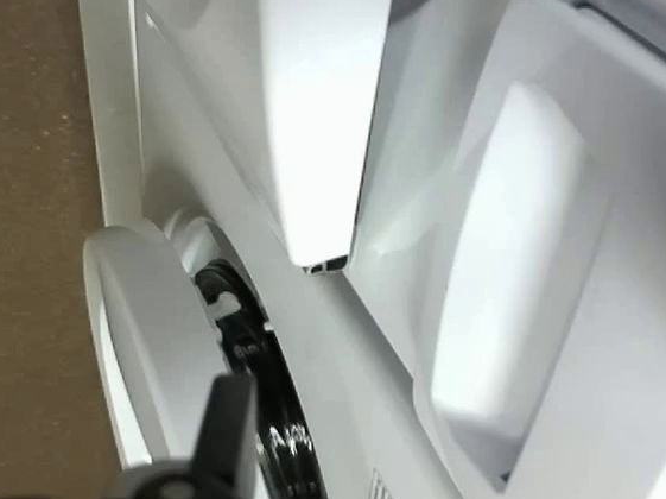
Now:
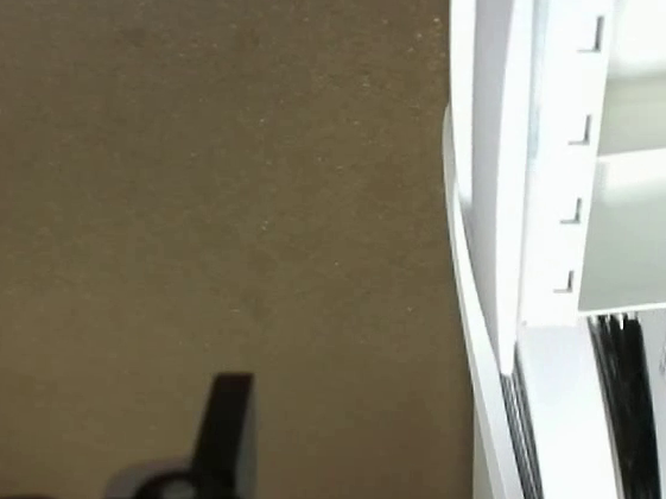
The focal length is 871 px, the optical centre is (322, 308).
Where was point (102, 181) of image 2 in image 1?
out of view
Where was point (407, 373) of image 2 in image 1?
[58, 491]
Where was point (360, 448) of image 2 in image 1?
out of view
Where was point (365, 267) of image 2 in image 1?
[0, 384]
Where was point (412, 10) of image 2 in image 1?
[35, 106]
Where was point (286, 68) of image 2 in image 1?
out of view
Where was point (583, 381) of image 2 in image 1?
out of view
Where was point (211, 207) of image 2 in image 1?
out of view
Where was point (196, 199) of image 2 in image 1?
out of view
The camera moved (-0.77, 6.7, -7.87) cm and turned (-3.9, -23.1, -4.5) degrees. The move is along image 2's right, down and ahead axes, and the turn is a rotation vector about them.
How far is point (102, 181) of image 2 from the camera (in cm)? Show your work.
Same point in image 1: out of view, so can't triangulate
Estimated depth ~ 122.7 cm
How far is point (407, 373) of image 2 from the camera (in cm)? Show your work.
Same point in image 1: (58, 491)
Lens distortion: small
Without the rotation = (58, 491) rotated by (3.9, 23.1, 4.5) degrees = (407, 417)
Shift in y = 417 - 373 = 44 px
Pixels from centre = 417 - 308 = 109 px
Depth = (focal length * move down - pixels from centre * move ahead) / shift = (871 * 6.7 - 109 * (-7.87)) / 44 = (5835.7 - (-857.83)) / 44 = 6693.53 / 44 = 152.1 cm
